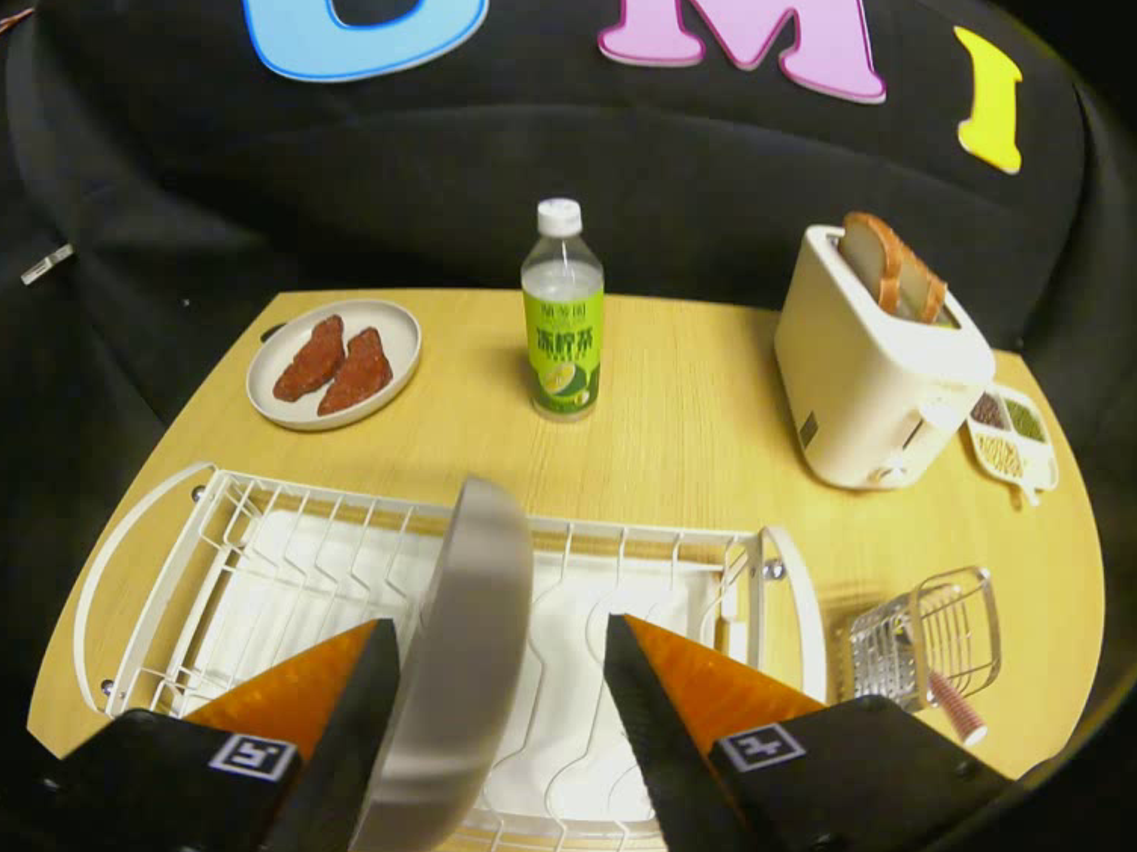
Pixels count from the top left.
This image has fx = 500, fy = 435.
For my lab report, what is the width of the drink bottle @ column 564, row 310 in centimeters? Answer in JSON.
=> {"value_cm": 5.5}
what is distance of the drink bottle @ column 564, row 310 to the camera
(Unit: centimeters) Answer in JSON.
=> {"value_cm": 32.7}
